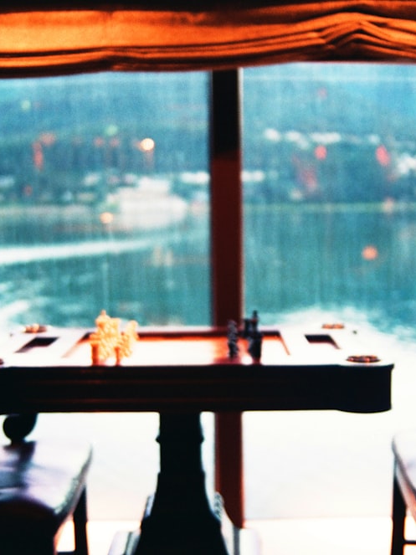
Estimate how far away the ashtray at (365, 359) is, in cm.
239.5
